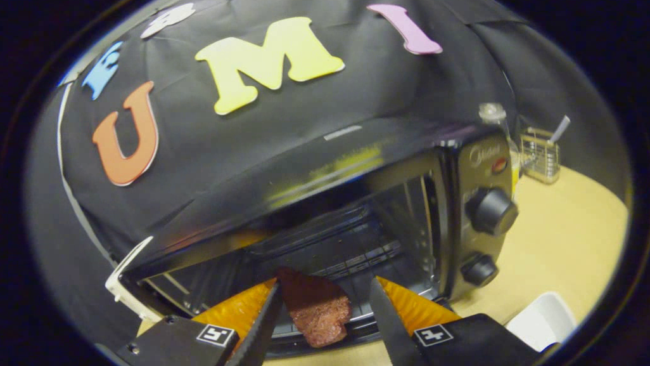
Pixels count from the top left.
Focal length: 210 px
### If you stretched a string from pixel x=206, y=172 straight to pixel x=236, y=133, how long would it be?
0.142 meters.

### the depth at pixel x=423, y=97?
0.499 meters.

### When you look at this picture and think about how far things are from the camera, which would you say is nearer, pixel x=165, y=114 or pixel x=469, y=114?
Pixel x=165, y=114.

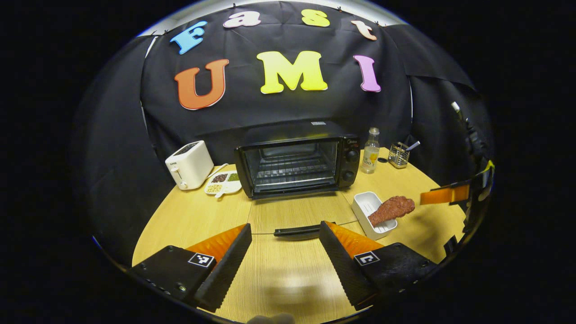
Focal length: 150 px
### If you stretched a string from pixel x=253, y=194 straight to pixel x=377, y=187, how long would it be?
0.397 meters.

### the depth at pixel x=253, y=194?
0.401 meters.

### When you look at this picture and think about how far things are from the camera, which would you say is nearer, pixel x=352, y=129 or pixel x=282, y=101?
Pixel x=282, y=101.

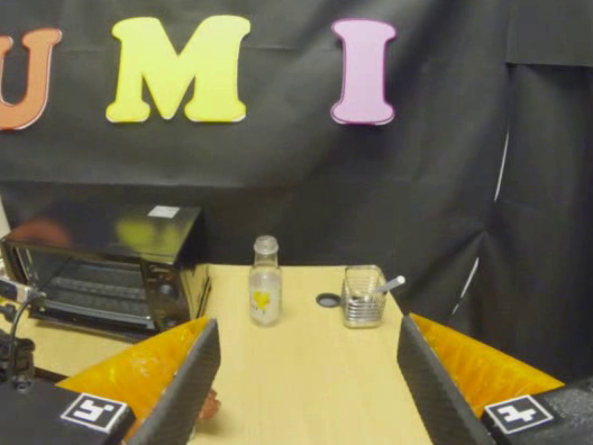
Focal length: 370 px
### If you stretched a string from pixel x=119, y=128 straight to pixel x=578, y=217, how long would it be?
1.128 meters.

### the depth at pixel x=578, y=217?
0.616 meters.

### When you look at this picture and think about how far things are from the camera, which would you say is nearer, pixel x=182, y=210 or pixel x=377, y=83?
Pixel x=182, y=210.

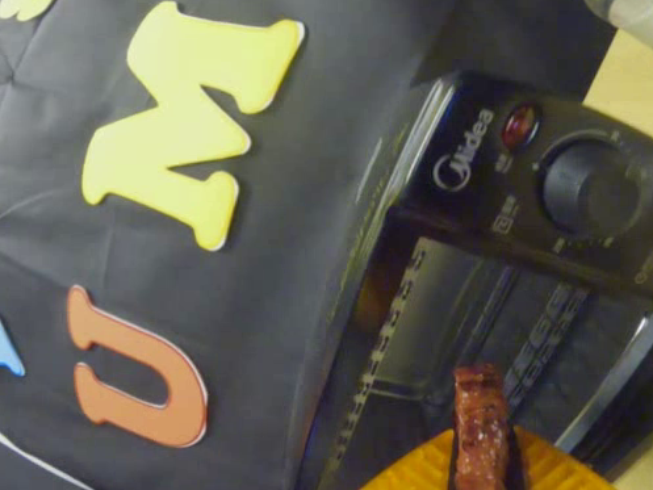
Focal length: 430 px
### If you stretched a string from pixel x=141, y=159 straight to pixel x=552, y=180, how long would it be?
0.625 meters.

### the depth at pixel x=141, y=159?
0.603 meters.

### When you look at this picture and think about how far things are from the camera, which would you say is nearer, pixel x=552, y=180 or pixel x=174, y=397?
Pixel x=552, y=180.

